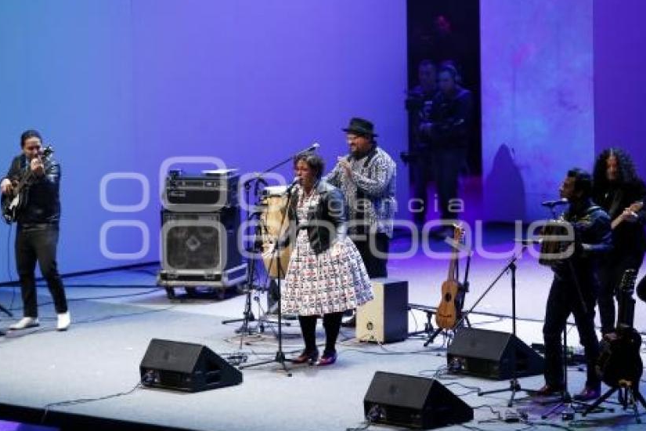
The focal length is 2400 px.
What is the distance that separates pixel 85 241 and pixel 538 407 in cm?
1321

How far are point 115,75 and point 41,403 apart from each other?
40.1ft

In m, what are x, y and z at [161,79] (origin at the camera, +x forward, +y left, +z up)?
(28.98, 1.95, 1.64)

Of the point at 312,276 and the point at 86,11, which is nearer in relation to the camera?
the point at 312,276

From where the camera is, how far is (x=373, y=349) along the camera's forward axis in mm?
19423

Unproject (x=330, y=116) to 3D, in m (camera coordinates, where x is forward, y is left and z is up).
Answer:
(33.19, -0.10, 1.37)

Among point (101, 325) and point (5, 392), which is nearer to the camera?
point (5, 392)

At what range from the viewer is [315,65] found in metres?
32.5

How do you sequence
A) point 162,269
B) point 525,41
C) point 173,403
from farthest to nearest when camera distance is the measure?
point 525,41
point 162,269
point 173,403

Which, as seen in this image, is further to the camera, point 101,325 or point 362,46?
point 362,46

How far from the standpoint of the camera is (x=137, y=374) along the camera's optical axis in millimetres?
17859

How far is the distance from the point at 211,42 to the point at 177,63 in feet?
2.60

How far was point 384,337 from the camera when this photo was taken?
1977 cm

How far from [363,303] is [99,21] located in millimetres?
10696

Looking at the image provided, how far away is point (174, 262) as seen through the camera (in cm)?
2476

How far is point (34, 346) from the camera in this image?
66.0 feet

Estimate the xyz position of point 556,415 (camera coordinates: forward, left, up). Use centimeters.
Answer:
(1506, -146, -125)

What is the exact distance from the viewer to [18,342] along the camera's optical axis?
67.1 feet

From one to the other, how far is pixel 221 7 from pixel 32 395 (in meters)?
13.8

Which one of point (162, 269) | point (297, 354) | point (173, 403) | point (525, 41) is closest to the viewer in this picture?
point (173, 403)

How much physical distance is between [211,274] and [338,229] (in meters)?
6.65

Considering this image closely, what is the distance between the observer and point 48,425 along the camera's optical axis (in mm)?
15827

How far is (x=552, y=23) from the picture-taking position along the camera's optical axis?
32.1 metres
